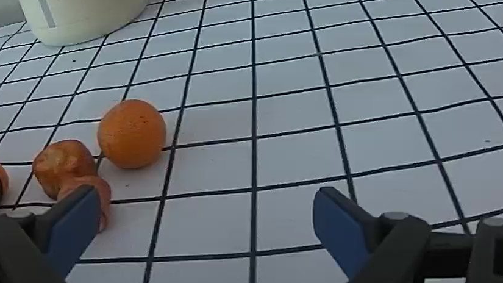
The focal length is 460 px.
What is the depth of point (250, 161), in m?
0.238
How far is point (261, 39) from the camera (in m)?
0.348
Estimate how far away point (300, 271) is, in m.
0.172
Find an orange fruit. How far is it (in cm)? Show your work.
Position in the image: (131, 135)
Endpoints: (108, 110), (157, 159)
Size in pixels = √((157 - 108)² + (159 - 110)²) = 69 px
Physical size ≈ 3.8 cm
Depth = focal length · physical size / size in pixels = 460 · 3.8 / 69 = 25.3 cm
